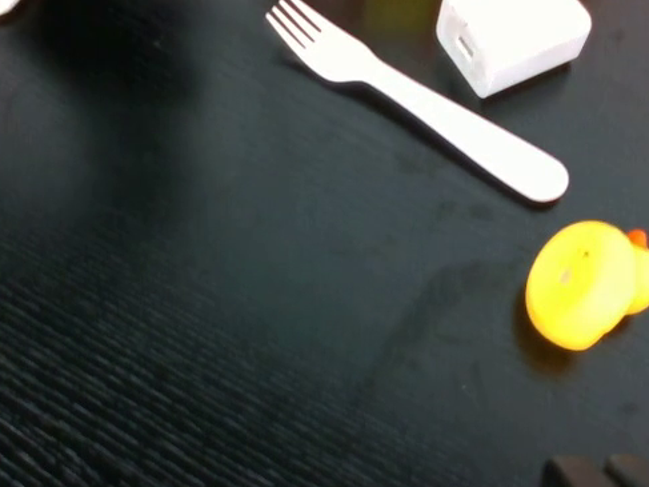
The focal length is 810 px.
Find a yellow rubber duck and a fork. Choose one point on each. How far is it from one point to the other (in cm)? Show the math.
Yellow rubber duck: pixel (587, 284), depth ≈ 30.2 cm
Fork: pixel (412, 95), depth ≈ 37.2 cm
Offset in the image plane ≈ 10.3 cm
Depth offset = 37.2 − 30.2 = 7.0 cm
Straight-line distance = √(offset in the image plane² + depth offset²) = √(10.3² + 7.0²) = 12.5 cm
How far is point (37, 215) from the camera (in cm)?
35.8
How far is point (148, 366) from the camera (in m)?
0.329
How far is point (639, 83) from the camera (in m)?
0.376
